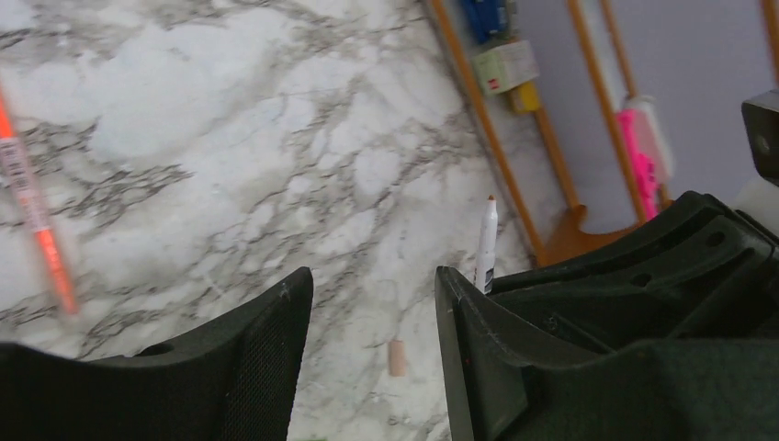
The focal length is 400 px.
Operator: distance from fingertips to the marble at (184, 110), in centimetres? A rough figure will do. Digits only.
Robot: 20
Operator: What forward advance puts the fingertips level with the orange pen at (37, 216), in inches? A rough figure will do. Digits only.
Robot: 2
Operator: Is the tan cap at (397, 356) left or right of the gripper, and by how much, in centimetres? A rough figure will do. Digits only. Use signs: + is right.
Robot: +1
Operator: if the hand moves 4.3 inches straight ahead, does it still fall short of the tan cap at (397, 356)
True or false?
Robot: False
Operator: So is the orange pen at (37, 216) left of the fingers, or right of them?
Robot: left
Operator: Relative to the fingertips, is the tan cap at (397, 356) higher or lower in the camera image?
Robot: Lower
